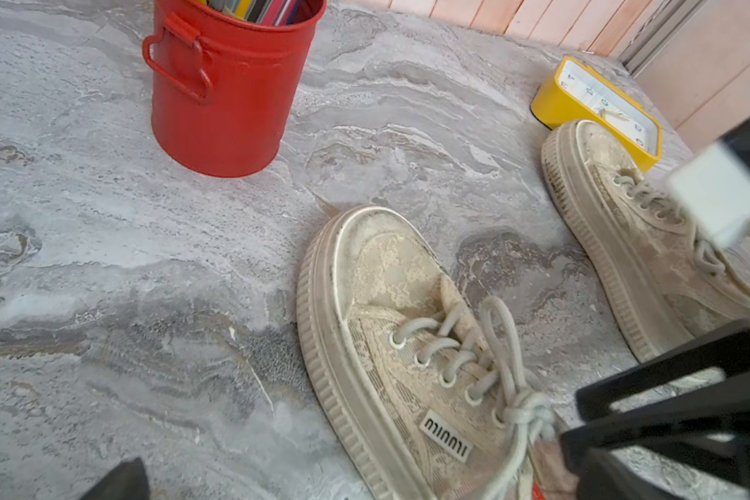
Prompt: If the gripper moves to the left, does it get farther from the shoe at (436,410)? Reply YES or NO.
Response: YES.

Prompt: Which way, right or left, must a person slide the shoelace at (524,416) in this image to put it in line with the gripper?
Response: left

